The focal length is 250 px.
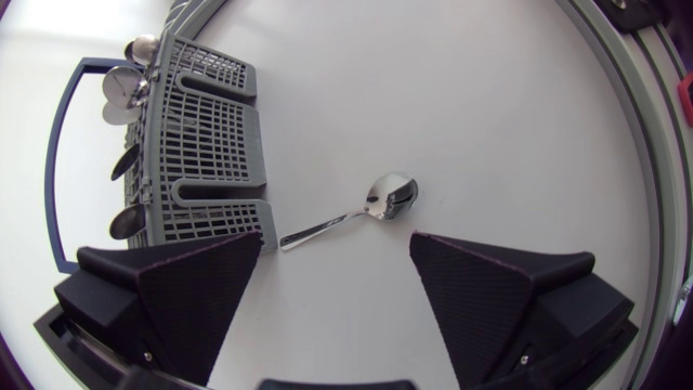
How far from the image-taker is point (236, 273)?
8.1 cm

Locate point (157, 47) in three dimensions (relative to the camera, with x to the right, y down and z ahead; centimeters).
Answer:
(-16.5, -11.9, 15.8)

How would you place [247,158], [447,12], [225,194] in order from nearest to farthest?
[447,12], [225,194], [247,158]

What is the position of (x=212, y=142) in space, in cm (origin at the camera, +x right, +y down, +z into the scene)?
(-10.6, -2.9, 19.1)

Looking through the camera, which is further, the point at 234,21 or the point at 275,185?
the point at 234,21

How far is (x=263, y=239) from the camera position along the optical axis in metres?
0.21

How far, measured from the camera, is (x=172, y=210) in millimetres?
147

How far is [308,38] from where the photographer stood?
216 millimetres

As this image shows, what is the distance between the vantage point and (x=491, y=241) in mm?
124

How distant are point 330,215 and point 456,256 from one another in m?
0.13

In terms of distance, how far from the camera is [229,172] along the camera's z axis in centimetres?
20.0

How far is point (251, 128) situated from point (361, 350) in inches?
9.06

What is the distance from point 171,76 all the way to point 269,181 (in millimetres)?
137

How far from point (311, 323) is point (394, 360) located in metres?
0.08

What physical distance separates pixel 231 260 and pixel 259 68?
24.0 centimetres

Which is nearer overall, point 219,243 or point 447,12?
point 219,243

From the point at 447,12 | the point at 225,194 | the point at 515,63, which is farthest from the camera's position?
the point at 225,194

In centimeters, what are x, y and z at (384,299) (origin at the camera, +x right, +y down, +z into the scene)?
(3.5, 8.9, 16.0)

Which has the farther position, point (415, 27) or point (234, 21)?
point (234, 21)

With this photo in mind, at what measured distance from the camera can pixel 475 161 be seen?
5.24 inches

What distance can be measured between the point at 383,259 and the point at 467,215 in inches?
2.56

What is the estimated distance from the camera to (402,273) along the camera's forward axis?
0.15m

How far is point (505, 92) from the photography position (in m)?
0.12
